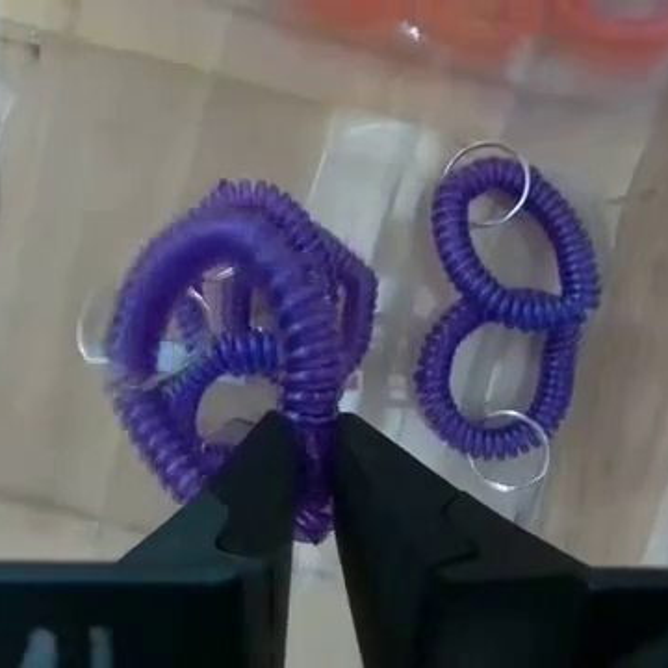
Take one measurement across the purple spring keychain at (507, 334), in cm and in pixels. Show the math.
Physical size ≈ 9.2 cm
Edge pixels: (495, 457), (525, 161)
Size in pixels = √((525 − 495)² + (457 − 161)²) = 298 px
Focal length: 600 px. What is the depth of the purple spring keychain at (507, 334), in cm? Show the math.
Depth = focal length × physical size ÷ size in pixels = 600 × 9.2 ÷ 298 = 18.5 cm
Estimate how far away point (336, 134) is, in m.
0.190
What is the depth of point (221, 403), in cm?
19.3
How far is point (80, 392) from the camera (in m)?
0.199
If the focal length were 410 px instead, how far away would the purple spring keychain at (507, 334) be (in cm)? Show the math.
Depth = focal length × physical size ÷ size in pixels = 410 × 9.2 ÷ 298 = 12.7 cm
